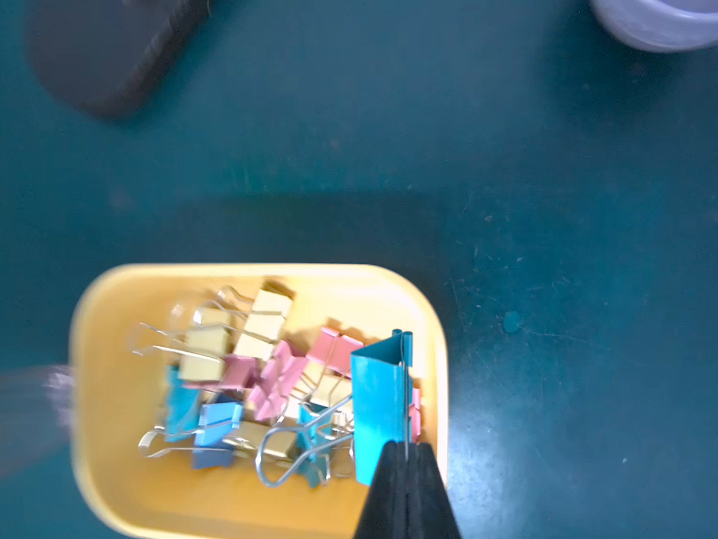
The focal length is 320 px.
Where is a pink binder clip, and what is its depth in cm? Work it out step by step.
Pixel: (281, 374)
Edges: (257, 420), (295, 349)
Size in pixels = sqrt((295 - 257)**2 + (420 - 349)**2) = 81 px
Physical size ~ 5.9 cm
Distance from the camera = focal length * physical size / size in pixels = 320 * 5.9 / 81 = 23.3 cm
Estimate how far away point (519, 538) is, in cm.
23.9
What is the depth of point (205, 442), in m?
0.249
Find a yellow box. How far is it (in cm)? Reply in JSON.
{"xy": [157, 499], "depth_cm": 22.0}
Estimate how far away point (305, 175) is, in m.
0.261
